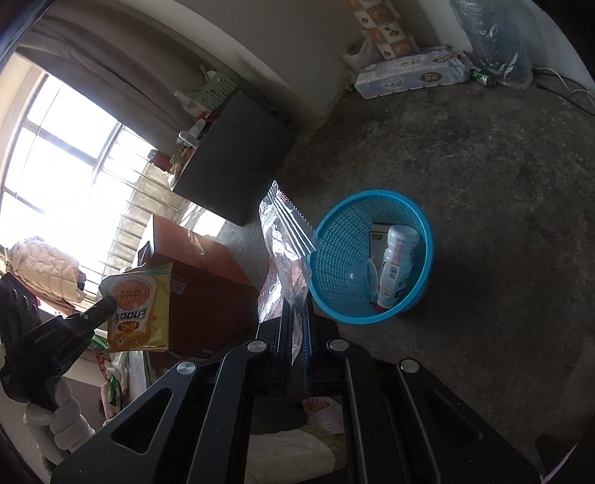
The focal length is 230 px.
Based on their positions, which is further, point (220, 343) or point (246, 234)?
point (246, 234)

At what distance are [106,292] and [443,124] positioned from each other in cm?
91.3

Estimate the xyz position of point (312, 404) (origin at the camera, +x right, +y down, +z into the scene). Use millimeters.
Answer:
(45, 426, 515)

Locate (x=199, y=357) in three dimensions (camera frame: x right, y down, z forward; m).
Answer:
(-0.419, 0.479, 0.854)

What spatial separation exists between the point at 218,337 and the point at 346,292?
25.70 inches

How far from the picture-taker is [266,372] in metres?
0.07

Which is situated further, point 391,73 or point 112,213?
point 112,213

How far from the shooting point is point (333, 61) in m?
0.88

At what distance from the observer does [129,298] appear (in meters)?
0.18

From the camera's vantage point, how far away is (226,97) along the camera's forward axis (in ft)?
2.84

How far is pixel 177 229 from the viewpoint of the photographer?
935 mm

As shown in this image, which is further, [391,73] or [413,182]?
[391,73]

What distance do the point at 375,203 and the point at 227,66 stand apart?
1.08 metres

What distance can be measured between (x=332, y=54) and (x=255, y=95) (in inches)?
18.64

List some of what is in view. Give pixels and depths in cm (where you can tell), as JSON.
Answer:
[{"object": "clear plastic bag", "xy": [283, 242]}, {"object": "white bottle", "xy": [398, 264], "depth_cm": 39.9}, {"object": "clear cup", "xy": [363, 277]}, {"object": "blue basket", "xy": [417, 223]}]

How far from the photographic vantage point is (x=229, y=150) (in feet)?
3.08

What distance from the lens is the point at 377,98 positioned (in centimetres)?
81.6

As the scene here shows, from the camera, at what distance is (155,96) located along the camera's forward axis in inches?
32.76
